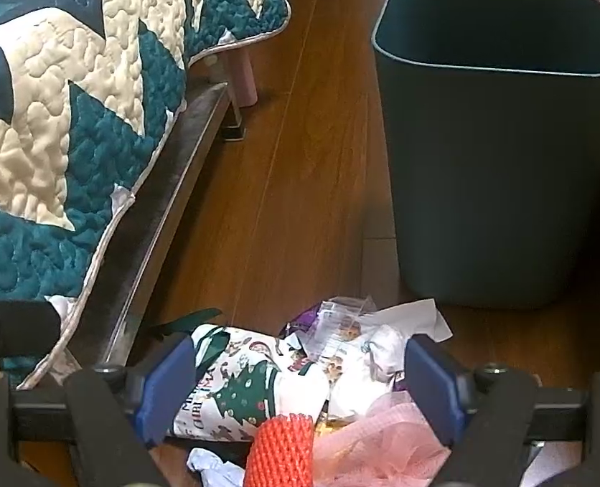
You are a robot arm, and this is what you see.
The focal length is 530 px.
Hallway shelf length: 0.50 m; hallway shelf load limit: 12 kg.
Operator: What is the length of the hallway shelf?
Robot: The hallway shelf is 0.50 m long.
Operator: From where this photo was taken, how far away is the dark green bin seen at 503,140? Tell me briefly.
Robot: Somewhere near 0.385 m.
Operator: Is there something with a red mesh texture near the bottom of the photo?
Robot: Yes, there is.
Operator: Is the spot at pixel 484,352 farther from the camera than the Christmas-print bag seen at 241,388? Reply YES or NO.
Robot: YES
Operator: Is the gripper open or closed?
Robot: The gripper is open, with a wide gap between its two fingers.
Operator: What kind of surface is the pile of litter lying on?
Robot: It is lying on a brown wood-look floor.
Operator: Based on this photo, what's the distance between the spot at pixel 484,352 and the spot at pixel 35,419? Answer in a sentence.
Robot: That's roughly 0.500 m.
